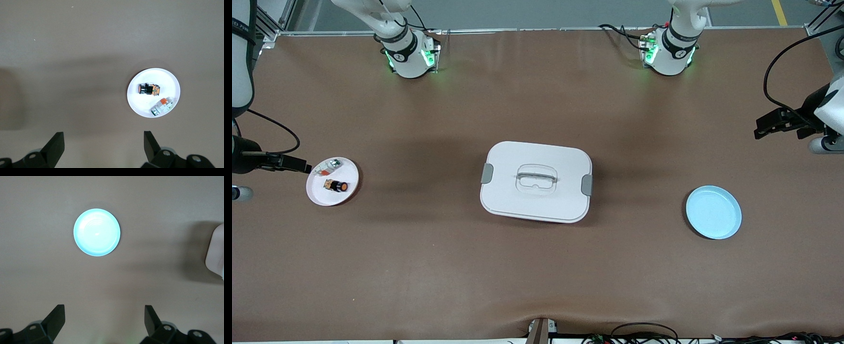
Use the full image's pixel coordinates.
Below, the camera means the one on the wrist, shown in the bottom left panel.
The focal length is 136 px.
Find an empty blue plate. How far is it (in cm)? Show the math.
Pixel: (97, 232)
Endpoints: (97, 208), (97, 256)
Size in pixels = 256 - 208 = 48 px
Real size ≈ 18.6 cm
Depth = focal length × real size / size in pixels = 136 × 18.6 / 48 = 52.7 cm
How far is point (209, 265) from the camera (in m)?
0.53
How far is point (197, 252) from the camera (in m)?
0.56
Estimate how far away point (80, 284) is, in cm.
60.7
